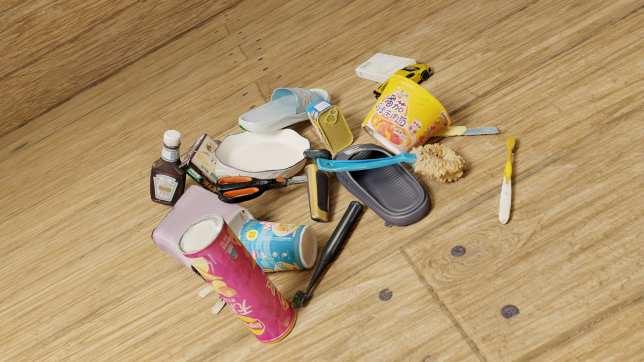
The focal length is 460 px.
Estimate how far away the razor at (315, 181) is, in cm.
87.0
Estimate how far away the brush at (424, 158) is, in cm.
76.1
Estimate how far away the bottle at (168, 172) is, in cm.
106.9
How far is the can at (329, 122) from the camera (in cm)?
100.4
